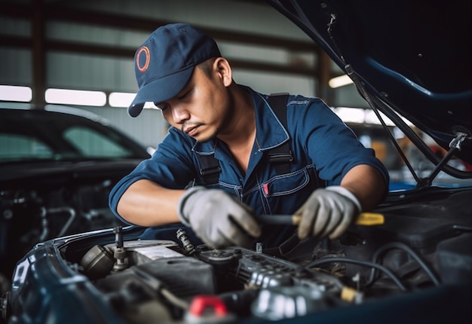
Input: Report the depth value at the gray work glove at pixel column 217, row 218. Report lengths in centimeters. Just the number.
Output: 107.8
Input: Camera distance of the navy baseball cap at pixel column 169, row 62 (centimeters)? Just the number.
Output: 132.1
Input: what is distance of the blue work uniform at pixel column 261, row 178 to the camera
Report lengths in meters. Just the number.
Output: 1.500
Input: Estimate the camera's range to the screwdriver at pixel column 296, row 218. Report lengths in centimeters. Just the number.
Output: 107.1
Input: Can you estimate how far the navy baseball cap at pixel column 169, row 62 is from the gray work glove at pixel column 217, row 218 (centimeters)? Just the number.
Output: 38.8
